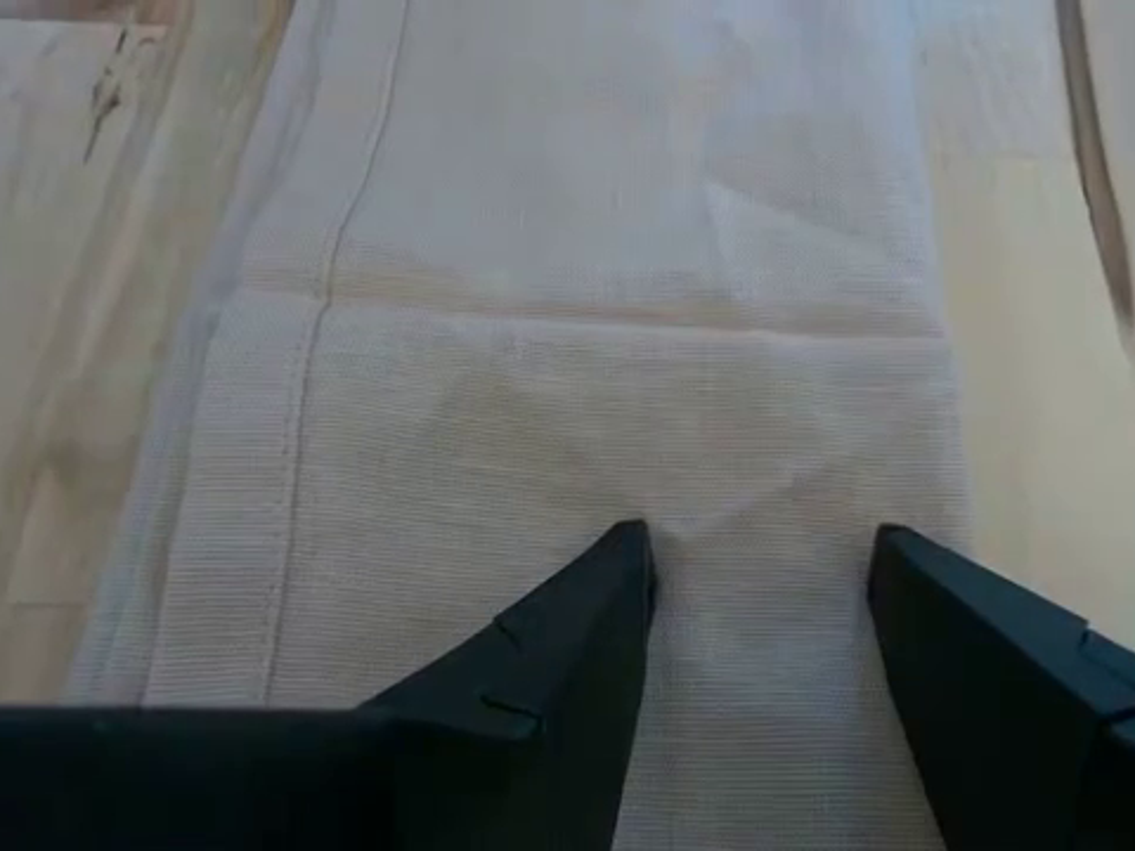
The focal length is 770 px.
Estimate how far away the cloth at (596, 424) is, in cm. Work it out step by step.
Real span: about 11.8 cm
Edges: (152, 424), (956, 424)
Apparent span = 956 - 152 = 804 px
Depth = focal length * real span / apparent span = 770 * 11.8 / 804 = 11.3 cm
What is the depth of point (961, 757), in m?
0.08
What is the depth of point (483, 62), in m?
0.14
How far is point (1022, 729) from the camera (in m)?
0.07
